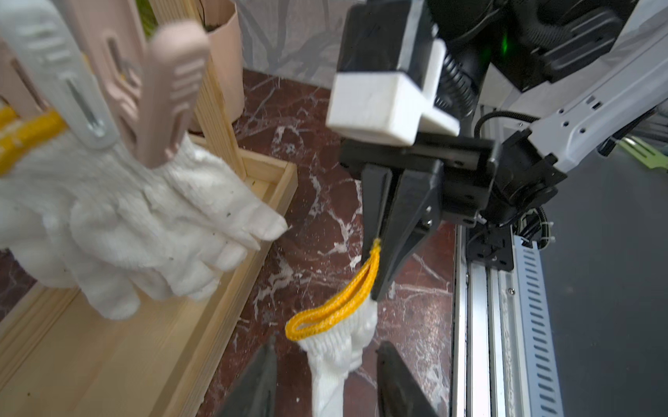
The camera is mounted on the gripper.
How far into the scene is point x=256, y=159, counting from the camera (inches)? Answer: Close to 17.7 in.
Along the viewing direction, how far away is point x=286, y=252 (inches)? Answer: Estimated at 16.4 in.
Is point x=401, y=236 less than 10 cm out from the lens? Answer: No.
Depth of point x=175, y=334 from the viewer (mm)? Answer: Looks like 337 mm.
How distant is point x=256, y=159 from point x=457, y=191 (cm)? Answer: ~35.5 cm
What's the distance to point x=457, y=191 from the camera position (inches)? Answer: About 6.9 in from the camera.
